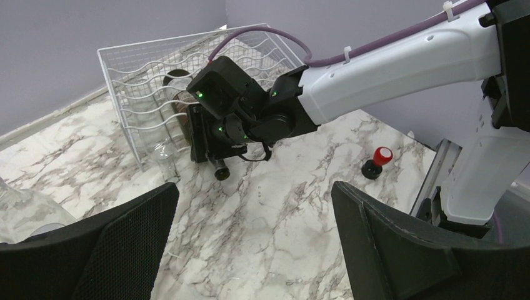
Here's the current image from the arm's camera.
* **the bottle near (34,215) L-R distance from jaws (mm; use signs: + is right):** -228
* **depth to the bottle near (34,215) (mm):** 270
